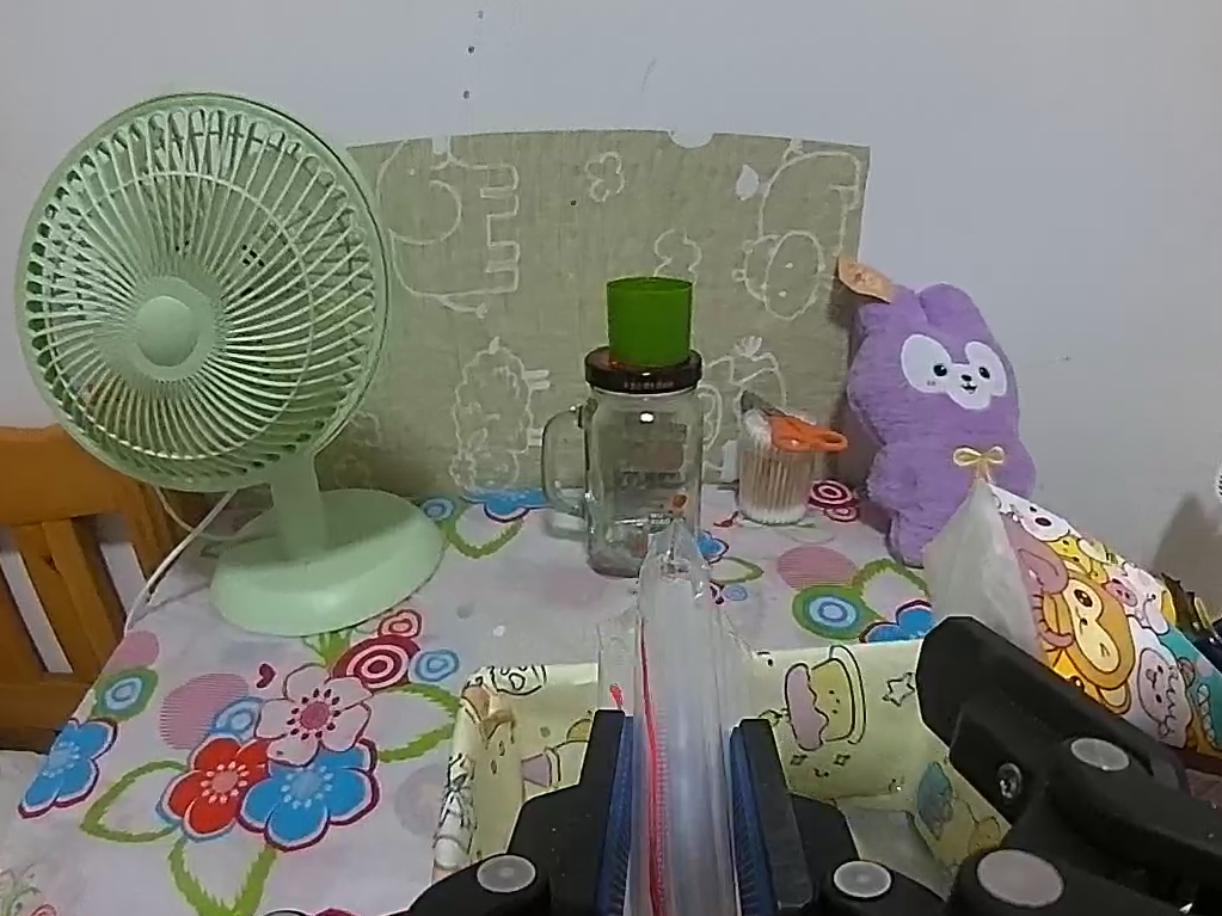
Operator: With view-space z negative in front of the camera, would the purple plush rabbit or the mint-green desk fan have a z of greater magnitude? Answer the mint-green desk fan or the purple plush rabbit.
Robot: The purple plush rabbit
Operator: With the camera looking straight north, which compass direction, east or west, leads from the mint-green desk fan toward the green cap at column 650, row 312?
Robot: East
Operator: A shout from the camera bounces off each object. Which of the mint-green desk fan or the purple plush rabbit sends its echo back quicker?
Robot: The mint-green desk fan
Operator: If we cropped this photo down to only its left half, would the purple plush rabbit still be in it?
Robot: No
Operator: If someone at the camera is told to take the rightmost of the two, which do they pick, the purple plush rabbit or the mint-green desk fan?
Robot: The purple plush rabbit
